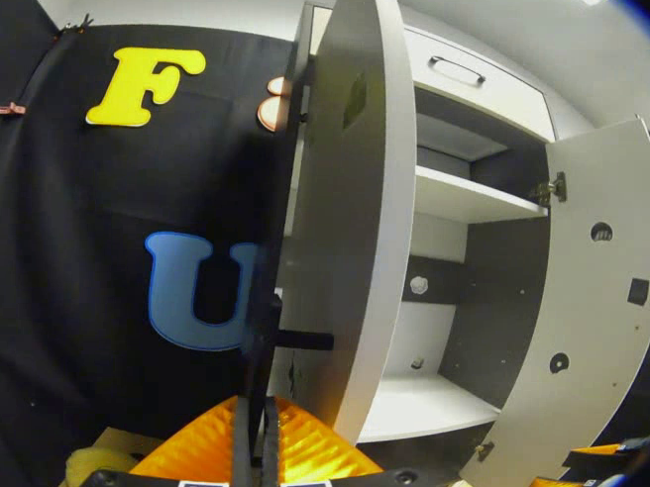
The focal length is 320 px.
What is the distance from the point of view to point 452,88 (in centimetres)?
43.4

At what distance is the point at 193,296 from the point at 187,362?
0.194 metres

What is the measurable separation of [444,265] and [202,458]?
756 millimetres

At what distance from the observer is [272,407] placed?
113mm

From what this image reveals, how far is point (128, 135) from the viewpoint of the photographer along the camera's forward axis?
623 millimetres

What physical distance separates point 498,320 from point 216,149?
778 millimetres

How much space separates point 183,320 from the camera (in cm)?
66.4

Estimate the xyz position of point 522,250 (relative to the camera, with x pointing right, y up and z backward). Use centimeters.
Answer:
(41.8, -1.3, -57.1)

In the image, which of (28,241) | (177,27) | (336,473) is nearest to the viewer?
(336,473)

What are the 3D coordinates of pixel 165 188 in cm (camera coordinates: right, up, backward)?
(-36.0, 14.9, -65.4)

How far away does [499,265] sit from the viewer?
636 millimetres

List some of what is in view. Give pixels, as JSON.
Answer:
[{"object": "dark bar handle", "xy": [277, 339]}]

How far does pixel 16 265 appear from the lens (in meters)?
0.486

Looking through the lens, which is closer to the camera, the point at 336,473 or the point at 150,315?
the point at 336,473

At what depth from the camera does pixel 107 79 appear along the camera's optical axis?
594mm

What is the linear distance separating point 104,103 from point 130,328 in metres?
0.661

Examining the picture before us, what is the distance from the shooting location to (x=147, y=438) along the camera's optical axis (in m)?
0.625

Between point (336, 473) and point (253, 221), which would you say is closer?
point (336, 473)
